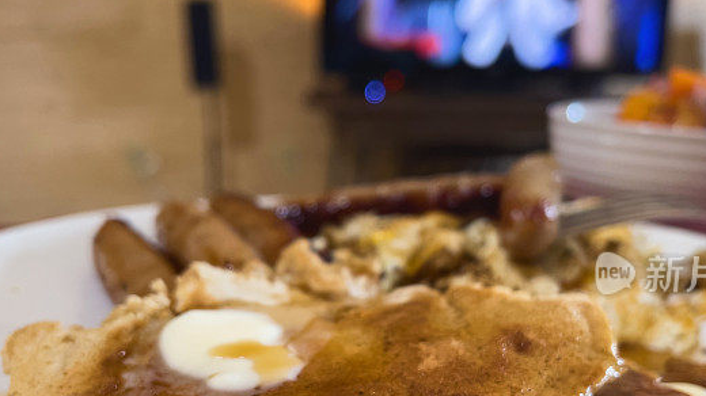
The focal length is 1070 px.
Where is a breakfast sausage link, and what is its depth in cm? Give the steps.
Position in the image: (395, 198)
Edges: (276, 212), (498, 187)
Span in the image = √((498 - 276)² + (212 - 187)²) = 223 px
Actual span ≈ 7.9 cm
Distance = focal length · actual span / span in the image = 1070 · 7.9 / 223 = 37.9 cm
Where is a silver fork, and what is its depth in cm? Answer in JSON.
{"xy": [655, 210], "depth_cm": 34.0}
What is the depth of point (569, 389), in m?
0.225
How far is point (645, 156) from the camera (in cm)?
38.1
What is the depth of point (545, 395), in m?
0.223
